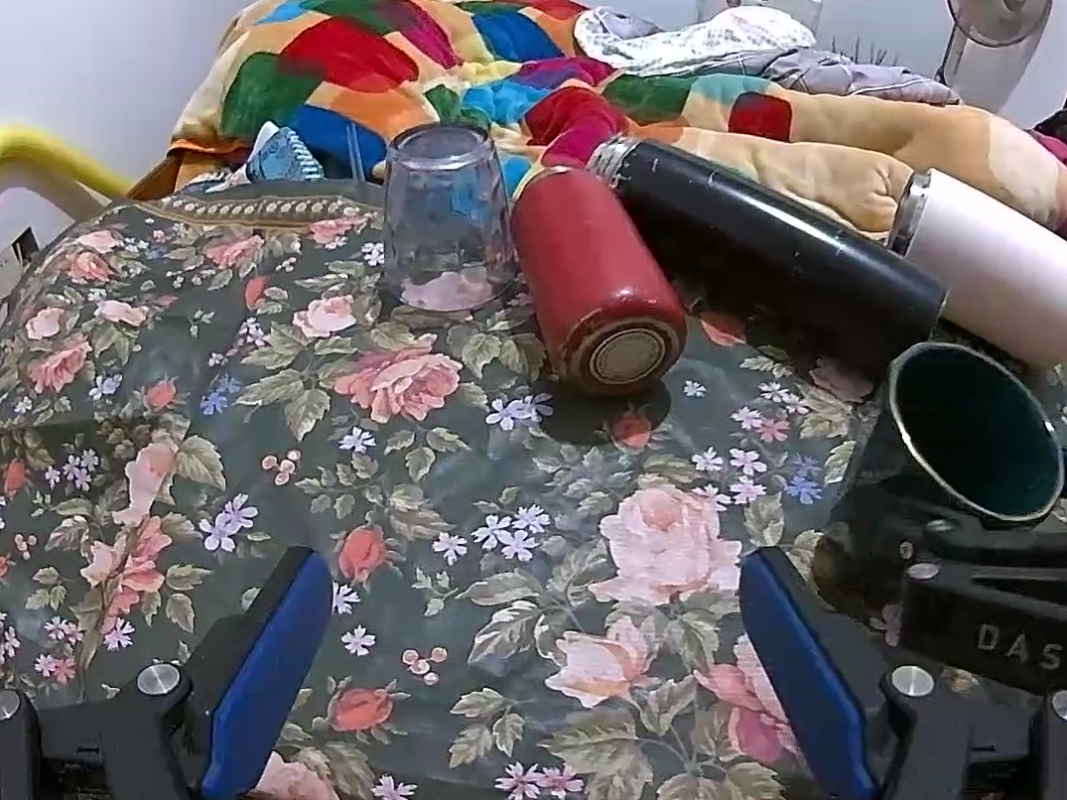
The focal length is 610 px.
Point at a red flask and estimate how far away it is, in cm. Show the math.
Position in the image: (600, 281)
Endpoints: (531, 301), (656, 261)
Span in pixels = √((656 − 531)² + (301 − 261)²) = 131 px
Physical span ≈ 5.7 cm
Distance = focal length × physical span / span in pixels = 610 × 5.7 / 131 = 26.5 cm
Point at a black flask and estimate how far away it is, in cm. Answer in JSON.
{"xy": [773, 241], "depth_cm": 28.1}
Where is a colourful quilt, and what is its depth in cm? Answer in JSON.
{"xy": [436, 53], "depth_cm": 75.7}
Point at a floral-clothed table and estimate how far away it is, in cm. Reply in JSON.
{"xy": [237, 450], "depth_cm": 25.3}
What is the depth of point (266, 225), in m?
0.537
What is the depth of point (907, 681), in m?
0.068
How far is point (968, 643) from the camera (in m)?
0.098
